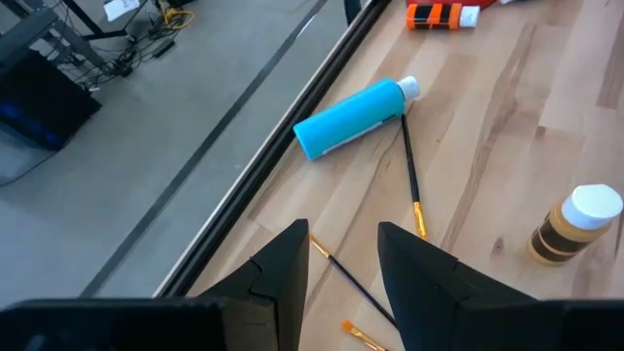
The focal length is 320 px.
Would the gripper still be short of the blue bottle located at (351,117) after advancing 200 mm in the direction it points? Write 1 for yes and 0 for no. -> 1
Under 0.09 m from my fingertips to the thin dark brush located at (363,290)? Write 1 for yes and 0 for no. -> 0
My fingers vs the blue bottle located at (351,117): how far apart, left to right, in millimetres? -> 33 mm to the right to line up with the blue bottle located at (351,117).
